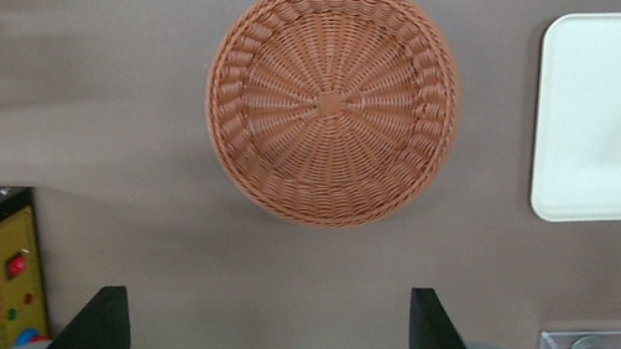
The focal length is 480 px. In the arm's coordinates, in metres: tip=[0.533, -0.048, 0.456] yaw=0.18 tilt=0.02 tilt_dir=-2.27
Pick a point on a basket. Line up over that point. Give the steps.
Basket: at (334, 86)
Spot straight below the gripper: (302, 120)
Gap right in the image ≈ 0.040 m
Gap up in the image ≈ 0.042 m
Image right, in the arm's axes = (cos(yaw), sin(yaw)) = (cos(0.18), sin(0.18)) = (0.984, 0.179)
Image up, in the arm's axes = (-sin(yaw), cos(yaw)) = (-0.179, 0.984)
Move = gap right * image right + gap up * image up = 0.040 * (0.984, 0.179) + 0.042 * (-0.179, 0.984) = (0.032, 0.048) m
New position = tip + move = (0.533, -0.048) + (0.032, 0.048) = (0.565, 0.000) m
Length of the move = sqrt(0.032^2 + 0.048^2) = 0.058 m
Already lined up (within 0.02 m)? 0.058 >= 0.02, so no
